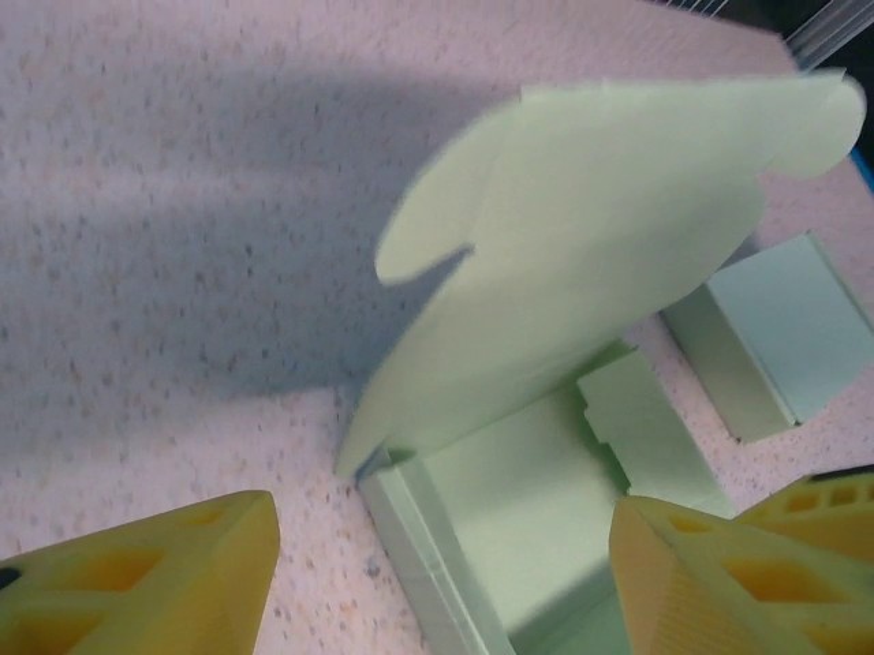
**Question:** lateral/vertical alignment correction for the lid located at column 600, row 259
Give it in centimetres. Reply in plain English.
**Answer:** Needs 5.0 cm to the right and 1.3 cm up to point at the lid located at column 600, row 259.

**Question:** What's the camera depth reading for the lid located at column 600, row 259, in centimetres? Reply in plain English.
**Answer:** Depth: 17.4 cm.

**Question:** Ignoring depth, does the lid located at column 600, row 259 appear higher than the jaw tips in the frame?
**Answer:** Yes.

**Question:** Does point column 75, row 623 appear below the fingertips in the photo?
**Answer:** Yes.

